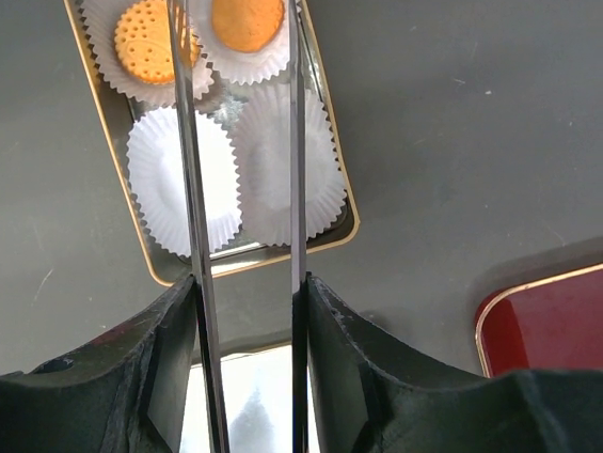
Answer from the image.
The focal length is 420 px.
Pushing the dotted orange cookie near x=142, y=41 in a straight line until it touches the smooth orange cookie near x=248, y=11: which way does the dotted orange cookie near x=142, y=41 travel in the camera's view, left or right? right
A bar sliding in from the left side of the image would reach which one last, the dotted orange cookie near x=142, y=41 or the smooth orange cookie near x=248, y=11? the smooth orange cookie
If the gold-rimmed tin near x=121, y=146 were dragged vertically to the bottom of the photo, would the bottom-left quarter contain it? yes
